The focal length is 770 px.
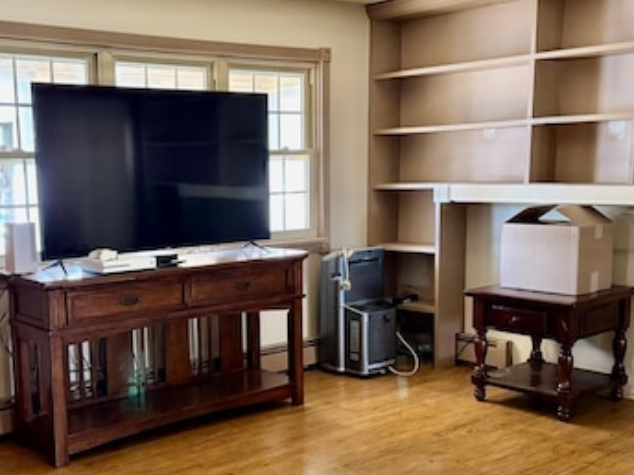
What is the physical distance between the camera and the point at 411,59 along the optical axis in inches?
219

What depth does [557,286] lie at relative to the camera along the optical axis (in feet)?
14.1

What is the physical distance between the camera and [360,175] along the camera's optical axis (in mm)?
5469

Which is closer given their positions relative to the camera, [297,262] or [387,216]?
[297,262]

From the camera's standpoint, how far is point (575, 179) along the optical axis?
4792 mm

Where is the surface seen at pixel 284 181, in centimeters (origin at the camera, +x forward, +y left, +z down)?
(506, 22, -36)

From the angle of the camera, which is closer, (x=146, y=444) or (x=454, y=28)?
(x=146, y=444)

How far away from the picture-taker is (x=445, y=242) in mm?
5190

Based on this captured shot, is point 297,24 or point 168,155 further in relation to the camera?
point 297,24

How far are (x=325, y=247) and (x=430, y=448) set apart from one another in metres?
1.81

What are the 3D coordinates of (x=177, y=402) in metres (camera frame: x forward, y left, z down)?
(3.96, 0.73, 0.87)

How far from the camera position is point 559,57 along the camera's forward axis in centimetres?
462

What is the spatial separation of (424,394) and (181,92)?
7.39 feet

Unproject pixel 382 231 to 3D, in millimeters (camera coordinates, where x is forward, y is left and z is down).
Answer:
(5623, -453, -41)

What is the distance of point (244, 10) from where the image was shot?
469 centimetres

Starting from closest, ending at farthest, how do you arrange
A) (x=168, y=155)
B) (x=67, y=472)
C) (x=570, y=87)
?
(x=67, y=472)
(x=168, y=155)
(x=570, y=87)

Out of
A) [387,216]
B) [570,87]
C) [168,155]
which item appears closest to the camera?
[168,155]

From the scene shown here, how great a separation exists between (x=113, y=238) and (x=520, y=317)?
2.22 metres

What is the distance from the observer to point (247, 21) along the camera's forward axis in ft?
15.4

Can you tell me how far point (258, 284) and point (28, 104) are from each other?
59.9 inches

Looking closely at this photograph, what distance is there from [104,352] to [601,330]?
106 inches

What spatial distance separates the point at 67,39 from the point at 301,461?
7.84ft

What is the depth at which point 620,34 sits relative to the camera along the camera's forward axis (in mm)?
4561
